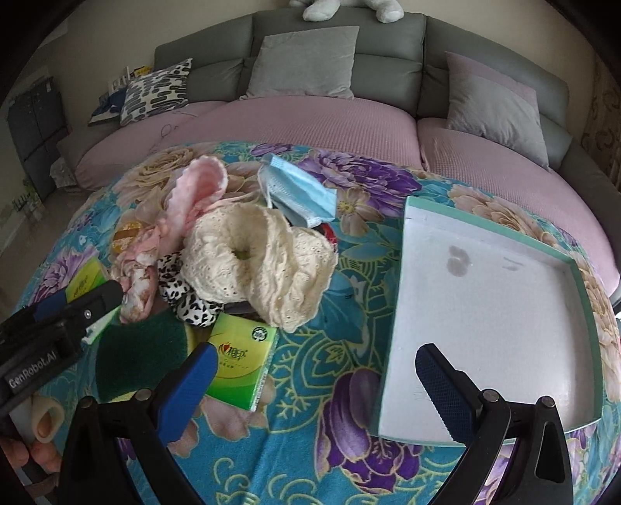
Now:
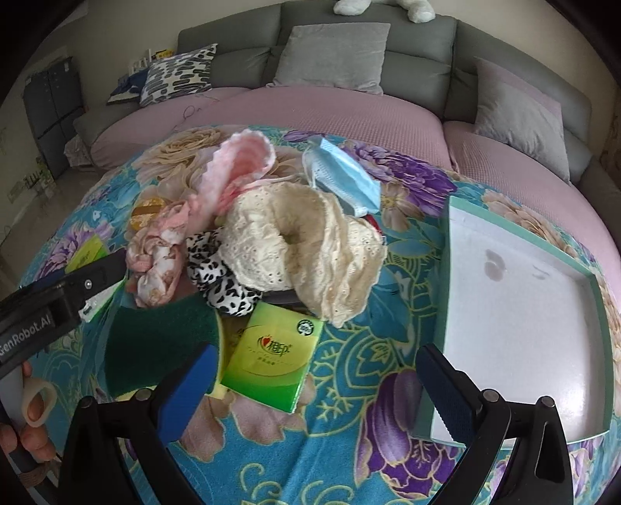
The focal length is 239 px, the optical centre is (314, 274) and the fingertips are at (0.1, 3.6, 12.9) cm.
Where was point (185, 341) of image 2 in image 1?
[161, 351]
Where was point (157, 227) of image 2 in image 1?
[132, 251]
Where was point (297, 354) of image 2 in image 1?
[252, 358]
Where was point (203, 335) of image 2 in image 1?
[174, 345]
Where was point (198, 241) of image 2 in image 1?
[166, 262]
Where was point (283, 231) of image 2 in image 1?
[238, 248]
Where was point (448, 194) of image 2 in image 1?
[409, 194]
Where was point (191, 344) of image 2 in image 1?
[166, 353]
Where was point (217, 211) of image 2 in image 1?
[184, 233]
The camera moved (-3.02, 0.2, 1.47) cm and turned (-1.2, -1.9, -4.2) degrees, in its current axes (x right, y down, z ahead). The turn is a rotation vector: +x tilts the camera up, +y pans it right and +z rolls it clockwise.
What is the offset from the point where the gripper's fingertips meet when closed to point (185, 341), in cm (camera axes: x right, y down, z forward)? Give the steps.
Same point in image 1: (161, 351)
Lens distortion: too large to triangulate
Depth by eye: about 13.4 cm
Right of the camera: about -8.3 cm
Down from the camera: about 4.3 cm
From the fingertips = (right, down, depth) - fingertips = (-8.3, 4.3, 13.4) - (0.1, 3.6, 12.9) = (-8.4, 0.7, 0.5) cm
Between the fingers? no
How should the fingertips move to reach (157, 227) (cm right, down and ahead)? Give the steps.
Same point in image 1: (132, 251)
Lens distortion: too large to triangulate
Depth by eye: about 15.7 cm
Right of the camera: about -12.5 cm
Down from the camera: about -3.8 cm
From the fingertips = (right, down, depth) - fingertips = (-12.5, -3.8, 15.7) - (0.1, 3.6, 12.9) = (-12.6, -7.4, 2.8) cm
Between the fingers? no
